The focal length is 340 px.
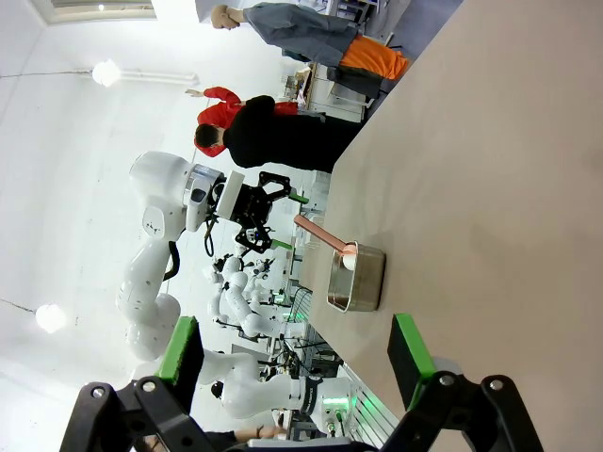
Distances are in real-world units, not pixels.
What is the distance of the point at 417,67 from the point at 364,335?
1.674ft

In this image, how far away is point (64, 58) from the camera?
3444 millimetres

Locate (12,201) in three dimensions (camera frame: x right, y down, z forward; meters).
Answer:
(-3.803, -0.390, 3.299)

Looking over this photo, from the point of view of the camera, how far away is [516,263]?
0.259 m

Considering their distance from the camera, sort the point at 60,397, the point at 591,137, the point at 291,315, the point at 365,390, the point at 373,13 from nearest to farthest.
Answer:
the point at 591,137, the point at 365,390, the point at 291,315, the point at 373,13, the point at 60,397

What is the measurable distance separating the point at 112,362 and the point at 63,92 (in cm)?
367.2

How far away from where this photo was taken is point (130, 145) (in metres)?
3.872

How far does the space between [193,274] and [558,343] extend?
4520mm

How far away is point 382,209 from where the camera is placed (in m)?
0.647

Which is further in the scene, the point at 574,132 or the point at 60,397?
the point at 60,397

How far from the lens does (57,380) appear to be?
3519mm

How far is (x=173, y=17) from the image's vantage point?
3047 millimetres

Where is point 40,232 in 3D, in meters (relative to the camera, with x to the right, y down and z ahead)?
(-3.373, 0.005, 3.486)

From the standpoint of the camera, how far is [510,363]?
0.237m

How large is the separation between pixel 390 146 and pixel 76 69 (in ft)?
15.939

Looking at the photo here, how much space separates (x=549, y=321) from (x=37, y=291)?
192.90 inches

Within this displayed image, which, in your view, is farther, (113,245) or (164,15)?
(113,245)

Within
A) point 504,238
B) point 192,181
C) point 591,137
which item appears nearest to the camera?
point 591,137

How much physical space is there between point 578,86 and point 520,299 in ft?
0.614

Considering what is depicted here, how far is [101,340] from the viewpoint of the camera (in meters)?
3.714

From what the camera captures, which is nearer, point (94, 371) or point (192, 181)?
point (192, 181)

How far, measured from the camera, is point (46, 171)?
11.514 feet

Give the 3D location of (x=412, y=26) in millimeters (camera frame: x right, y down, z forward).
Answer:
(914, -1717, 2405)
